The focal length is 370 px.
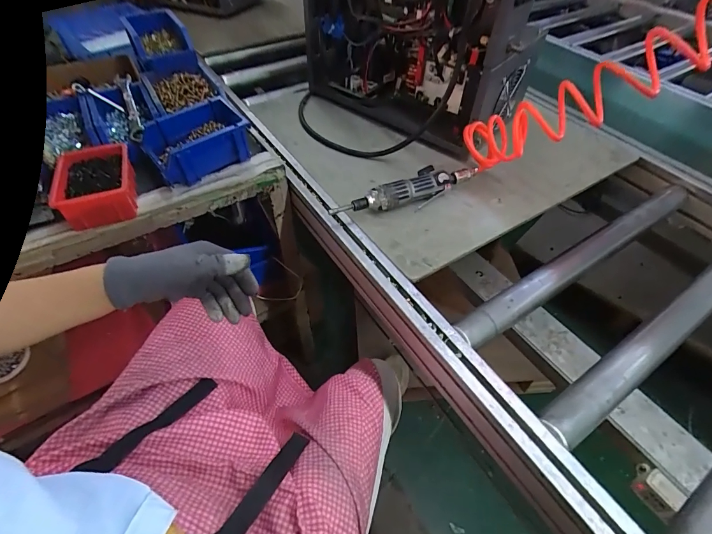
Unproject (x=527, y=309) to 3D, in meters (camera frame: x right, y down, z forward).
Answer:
(0.254, 0.063, 0.544)

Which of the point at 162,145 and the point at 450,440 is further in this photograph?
the point at 450,440

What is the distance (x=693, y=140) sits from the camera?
115.1 centimetres

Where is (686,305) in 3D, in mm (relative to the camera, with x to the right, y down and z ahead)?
(480, 56, 533)

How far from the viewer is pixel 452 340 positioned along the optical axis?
1.561ft

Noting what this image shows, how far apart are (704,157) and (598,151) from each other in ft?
2.682

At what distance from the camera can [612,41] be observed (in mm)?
1395

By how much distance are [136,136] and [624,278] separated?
168.8 centimetres

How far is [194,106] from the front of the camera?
2.187 feet

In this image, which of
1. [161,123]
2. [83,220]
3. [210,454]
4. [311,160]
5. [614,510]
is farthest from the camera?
[311,160]

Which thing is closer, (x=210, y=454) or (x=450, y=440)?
(x=210, y=454)

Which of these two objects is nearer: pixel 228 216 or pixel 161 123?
pixel 161 123

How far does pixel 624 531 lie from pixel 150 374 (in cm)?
56.9

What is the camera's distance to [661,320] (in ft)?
1.703

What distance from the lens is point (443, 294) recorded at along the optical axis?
0.861m

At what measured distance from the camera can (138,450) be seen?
0.446 metres

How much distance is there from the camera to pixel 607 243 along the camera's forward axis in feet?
2.070

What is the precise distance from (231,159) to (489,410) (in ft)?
1.833

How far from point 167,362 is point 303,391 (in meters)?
0.274

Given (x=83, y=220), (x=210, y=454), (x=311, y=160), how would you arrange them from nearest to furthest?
(x=210, y=454) → (x=83, y=220) → (x=311, y=160)

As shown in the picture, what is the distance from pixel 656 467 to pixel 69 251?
3.213 ft

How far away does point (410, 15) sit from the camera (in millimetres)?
644

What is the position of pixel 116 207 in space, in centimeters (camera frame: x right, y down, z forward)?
(-35.0, -8.7, 53.7)
